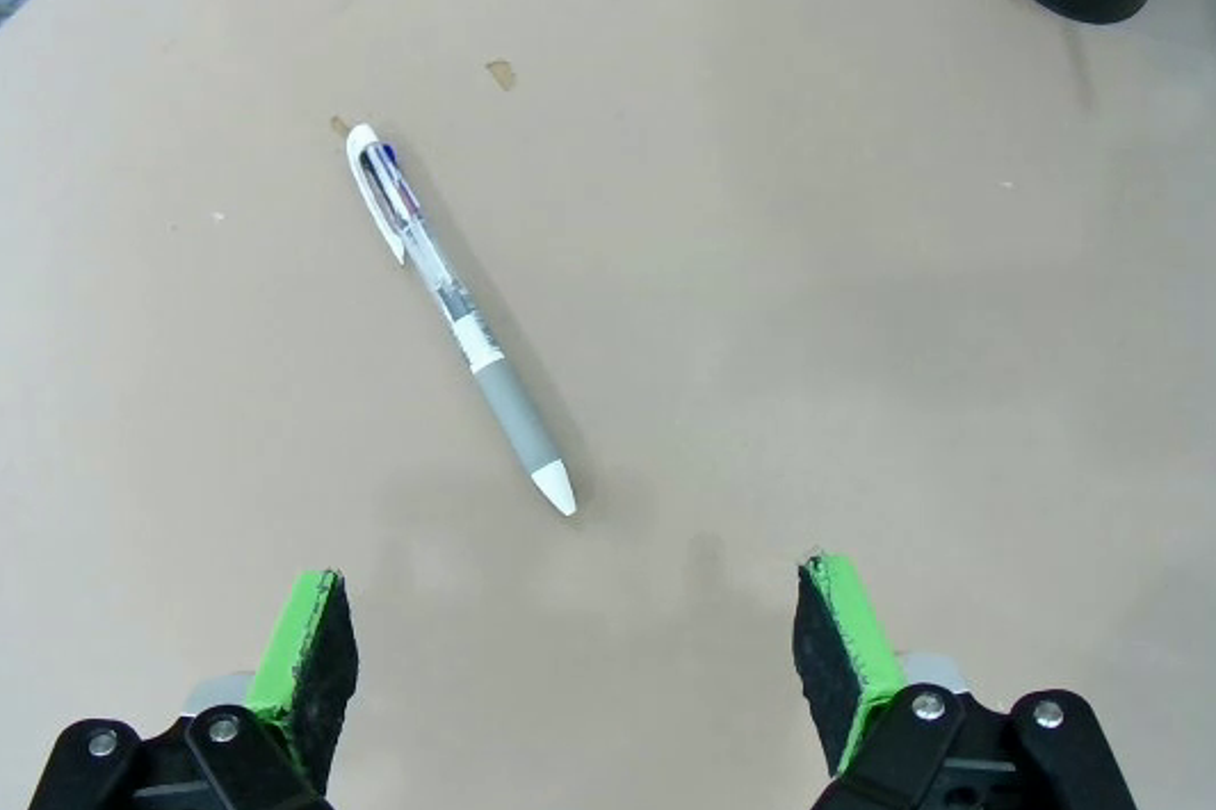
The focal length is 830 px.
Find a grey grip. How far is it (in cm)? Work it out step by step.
Position in the image: (498, 382)
Endpoints: (490, 366), (543, 465)
Size in pixels = sqrt((543 - 490)**2 + (465 - 366)**2) = 112 px
Real size ~ 3.3 cm
Depth = focal length * real size / size in pixels = 830 * 3.3 / 112 = 24.5 cm
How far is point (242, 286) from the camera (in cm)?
26.9
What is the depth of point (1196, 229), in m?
0.225
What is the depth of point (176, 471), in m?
0.266
